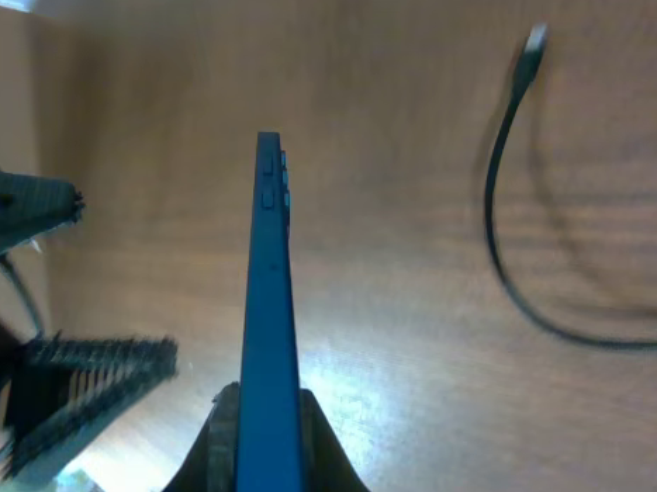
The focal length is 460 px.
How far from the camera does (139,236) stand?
525 mm

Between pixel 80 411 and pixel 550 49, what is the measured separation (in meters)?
0.272

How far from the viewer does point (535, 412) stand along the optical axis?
248 mm

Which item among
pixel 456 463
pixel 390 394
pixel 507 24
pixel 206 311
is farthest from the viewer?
pixel 206 311

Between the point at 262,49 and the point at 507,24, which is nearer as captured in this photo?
the point at 507,24

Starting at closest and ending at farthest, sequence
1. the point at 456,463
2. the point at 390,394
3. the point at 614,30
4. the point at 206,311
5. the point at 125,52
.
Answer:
1. the point at 614,30
2. the point at 456,463
3. the point at 390,394
4. the point at 206,311
5. the point at 125,52

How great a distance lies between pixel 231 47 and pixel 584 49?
0.275 metres

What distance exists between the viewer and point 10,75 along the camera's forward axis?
2.374 feet

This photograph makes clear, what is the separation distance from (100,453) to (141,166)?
1.496 ft

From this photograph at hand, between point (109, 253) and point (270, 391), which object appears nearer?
point (270, 391)

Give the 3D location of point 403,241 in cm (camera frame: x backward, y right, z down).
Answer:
(-29.1, 4.5, -0.3)

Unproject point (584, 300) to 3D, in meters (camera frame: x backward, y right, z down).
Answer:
(-0.230, 0.120, 0.026)

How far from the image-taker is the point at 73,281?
2.258 feet

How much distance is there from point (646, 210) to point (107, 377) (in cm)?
24.6

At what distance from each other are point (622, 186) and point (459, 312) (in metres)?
0.101

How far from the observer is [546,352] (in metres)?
0.242

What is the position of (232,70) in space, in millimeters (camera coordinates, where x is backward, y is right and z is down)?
(-392, -84, -154)

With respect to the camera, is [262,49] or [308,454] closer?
[308,454]

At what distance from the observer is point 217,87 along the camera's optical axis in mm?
407

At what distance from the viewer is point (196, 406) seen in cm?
46.7

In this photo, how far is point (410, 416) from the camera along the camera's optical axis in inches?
11.71

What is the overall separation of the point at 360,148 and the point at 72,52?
565 millimetres

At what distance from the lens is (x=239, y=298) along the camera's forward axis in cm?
40.5
